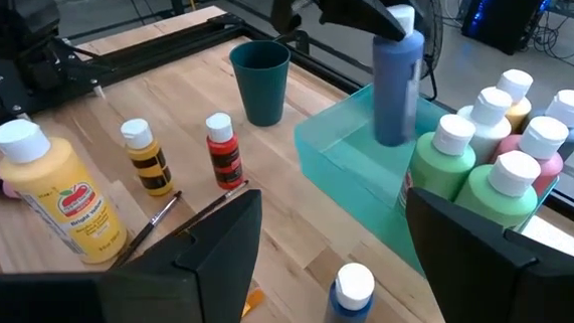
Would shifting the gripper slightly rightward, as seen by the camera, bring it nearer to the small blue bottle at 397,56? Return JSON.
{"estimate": "yes"}
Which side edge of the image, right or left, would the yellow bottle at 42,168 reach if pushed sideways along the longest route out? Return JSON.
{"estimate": "right"}
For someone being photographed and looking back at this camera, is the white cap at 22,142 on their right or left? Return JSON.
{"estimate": "right"}
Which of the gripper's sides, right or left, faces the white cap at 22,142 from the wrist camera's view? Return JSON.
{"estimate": "left"}
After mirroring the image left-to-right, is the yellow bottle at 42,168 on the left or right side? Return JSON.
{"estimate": "right"}
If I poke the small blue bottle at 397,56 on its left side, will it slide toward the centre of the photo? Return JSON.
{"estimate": "no"}
